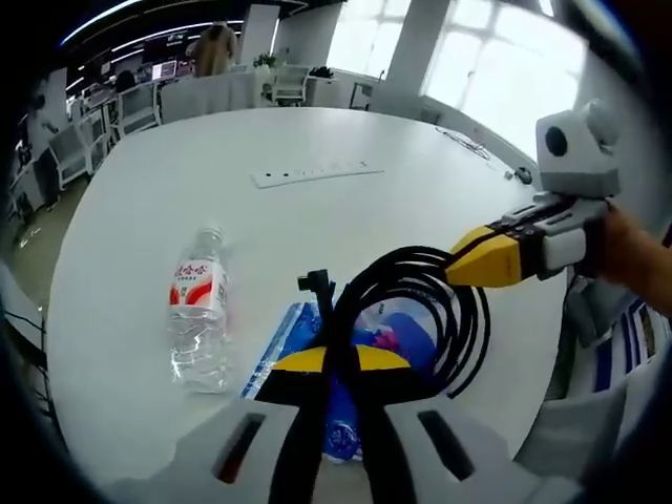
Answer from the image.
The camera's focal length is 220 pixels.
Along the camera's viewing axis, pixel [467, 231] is 40.9 cm out.
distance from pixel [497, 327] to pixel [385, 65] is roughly 357.6 cm
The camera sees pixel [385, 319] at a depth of 22.6 cm.
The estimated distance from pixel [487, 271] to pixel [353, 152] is 50.6 cm.
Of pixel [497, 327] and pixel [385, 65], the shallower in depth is pixel [497, 327].
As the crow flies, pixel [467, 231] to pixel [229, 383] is 47.2 cm.
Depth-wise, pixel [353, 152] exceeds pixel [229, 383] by 38.1 cm.
